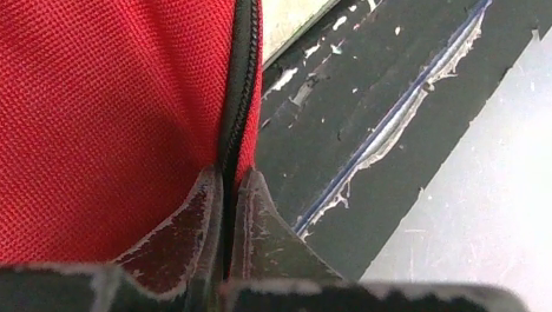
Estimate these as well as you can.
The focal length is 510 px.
(1) Measured from the camera, is point <462, 178> farther than point <66, 225>?
Solution: yes
(2) Measured from the camera, is point <349, 247> farther than point <472, 172>?
Solution: no
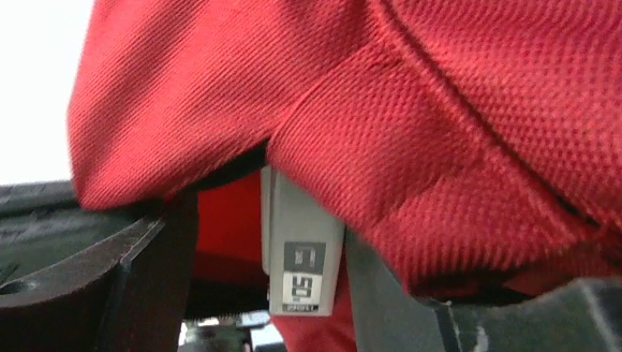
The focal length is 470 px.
(3) Measured from the camera, is point <504, 277> farther than point <23, 112>?
Solution: no
(4) Measured from the camera, is point <169, 32> farther than point <414, 312>?
Solution: yes
